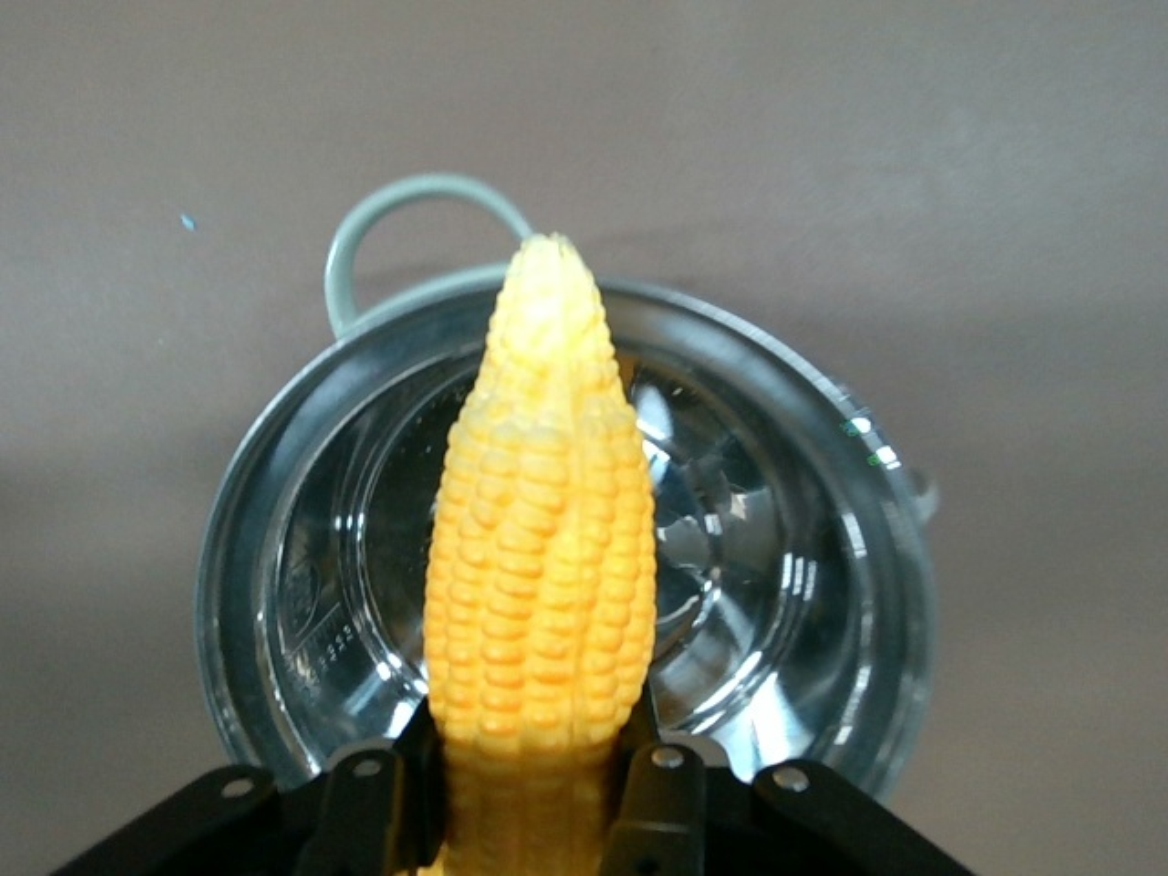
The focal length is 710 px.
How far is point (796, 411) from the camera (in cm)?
21.1
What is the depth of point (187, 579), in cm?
35.9
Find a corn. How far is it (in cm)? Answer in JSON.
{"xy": [537, 625], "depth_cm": 11.7}
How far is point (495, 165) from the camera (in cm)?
32.1
